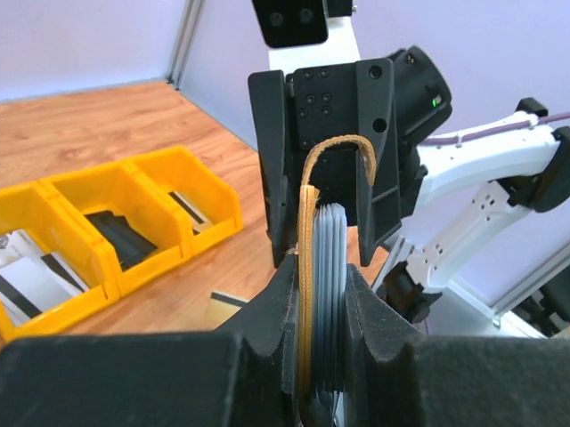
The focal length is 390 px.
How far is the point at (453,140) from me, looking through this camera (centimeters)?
About 39.2 centimeters

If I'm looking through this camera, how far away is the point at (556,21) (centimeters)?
About 62.2 centimeters

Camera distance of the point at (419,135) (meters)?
About 0.318 meters

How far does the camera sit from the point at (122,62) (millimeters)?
About 901 millimeters

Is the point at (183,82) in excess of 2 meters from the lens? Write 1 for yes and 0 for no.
0

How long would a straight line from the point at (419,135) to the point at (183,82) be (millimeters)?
About 889 millimeters

